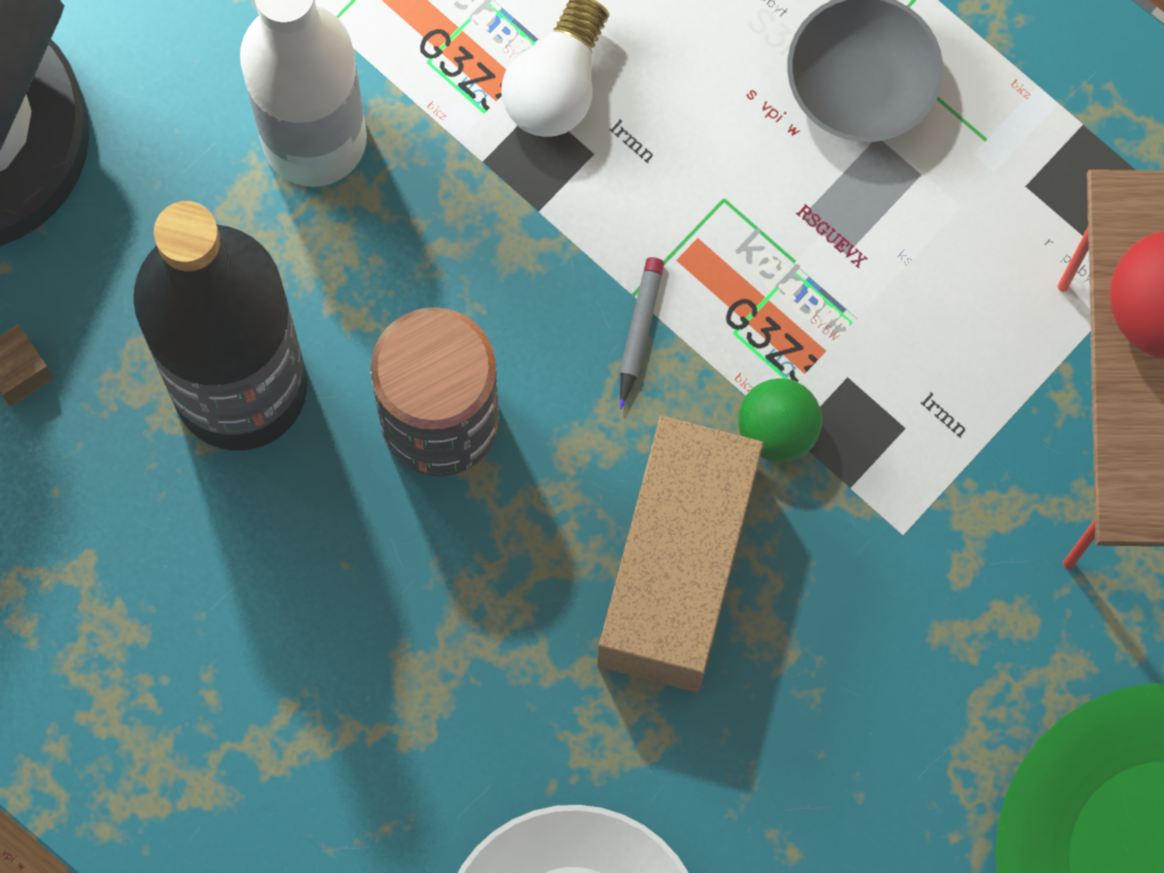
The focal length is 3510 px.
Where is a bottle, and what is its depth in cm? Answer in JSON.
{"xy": [304, 91], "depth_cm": 184.6}
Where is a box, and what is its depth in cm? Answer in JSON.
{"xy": [679, 554], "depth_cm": 187.7}
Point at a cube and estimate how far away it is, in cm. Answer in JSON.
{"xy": [19, 367], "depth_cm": 193.7}
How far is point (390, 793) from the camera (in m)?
1.914
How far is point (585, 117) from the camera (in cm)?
200.3
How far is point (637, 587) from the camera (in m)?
1.873
